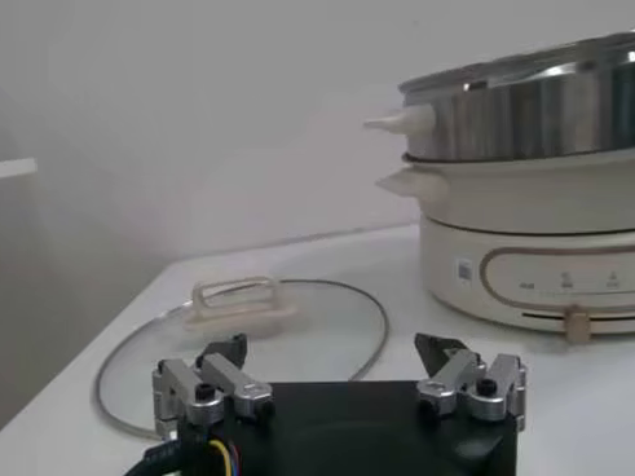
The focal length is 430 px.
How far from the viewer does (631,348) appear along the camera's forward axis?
12.70 inches

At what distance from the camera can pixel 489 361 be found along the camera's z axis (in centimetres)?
33.5

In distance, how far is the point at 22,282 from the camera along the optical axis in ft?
2.64

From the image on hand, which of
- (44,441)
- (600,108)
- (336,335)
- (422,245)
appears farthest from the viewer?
(422,245)

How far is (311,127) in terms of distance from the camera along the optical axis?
0.72 m

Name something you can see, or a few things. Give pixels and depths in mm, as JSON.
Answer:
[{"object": "steamer", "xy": [578, 96], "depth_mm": 285}]

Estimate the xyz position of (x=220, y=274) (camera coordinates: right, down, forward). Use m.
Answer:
(-0.152, 0.058, 0.663)

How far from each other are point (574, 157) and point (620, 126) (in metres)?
0.03

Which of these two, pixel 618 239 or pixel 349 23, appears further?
pixel 349 23

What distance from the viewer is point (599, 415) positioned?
0.867 feet

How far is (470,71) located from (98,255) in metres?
0.72

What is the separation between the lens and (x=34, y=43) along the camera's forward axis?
0.69 m

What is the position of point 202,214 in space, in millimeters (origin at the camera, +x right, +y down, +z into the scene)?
(-208, -43, 763)

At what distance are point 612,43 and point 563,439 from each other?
249 millimetres

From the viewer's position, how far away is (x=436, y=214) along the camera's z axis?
40.3 cm

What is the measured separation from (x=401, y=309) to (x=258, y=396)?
314mm

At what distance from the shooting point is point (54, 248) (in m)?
0.78

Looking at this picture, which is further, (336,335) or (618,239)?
(336,335)
